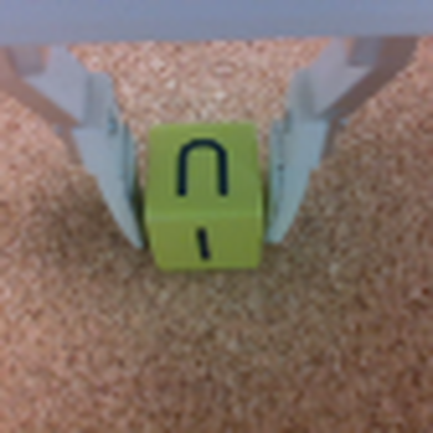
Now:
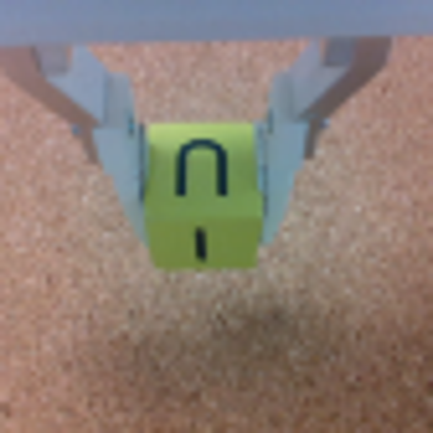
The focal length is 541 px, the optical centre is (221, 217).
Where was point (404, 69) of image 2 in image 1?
out of view
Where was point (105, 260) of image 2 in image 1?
[75, 174]
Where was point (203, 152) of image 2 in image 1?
moved
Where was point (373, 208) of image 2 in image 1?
[421, 71]
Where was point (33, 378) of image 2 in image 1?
out of view
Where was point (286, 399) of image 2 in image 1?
[329, 329]
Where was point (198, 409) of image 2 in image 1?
[214, 354]
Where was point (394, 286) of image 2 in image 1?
out of view
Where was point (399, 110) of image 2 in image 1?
out of view
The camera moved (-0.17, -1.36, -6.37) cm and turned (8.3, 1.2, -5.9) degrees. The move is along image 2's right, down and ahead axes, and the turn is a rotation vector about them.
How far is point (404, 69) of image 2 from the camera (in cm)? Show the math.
Match in image 1: out of view, so can't triangulate
Depth ≈ 36.8 cm
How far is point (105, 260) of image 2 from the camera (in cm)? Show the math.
Match in image 1: (75, 174)
Lens distortion: small
With the camera's turn undone = (75, 174) rotated by (-8.3, -1.2, 5.9) degrees = (64, 237)
Shift in x = 64 - 105 = -41 px
Pixels from centre = 64 - 221 = -157 px
Depth = (focal length * move right - pixels from centre * move ahead) / shift = (541 * (-0.17) - (-157) * (-6.37)) / (-41) = (-91.97 - 1000.09) / (-41) = -1092.06 / (-41) = 26.6 cm
